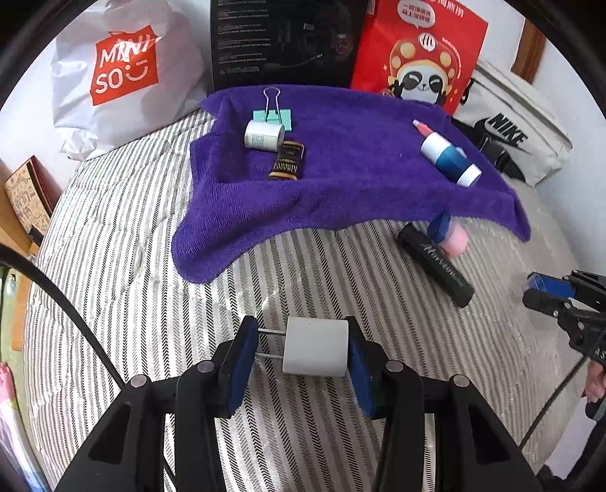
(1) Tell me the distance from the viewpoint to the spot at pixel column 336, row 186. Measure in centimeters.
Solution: I'd say 14.4 cm.
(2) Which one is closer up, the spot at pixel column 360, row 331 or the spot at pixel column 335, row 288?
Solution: The spot at pixel column 360, row 331 is the nearer one.
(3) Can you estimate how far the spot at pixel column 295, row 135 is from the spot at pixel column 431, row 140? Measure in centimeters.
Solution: Around 15.8 cm.
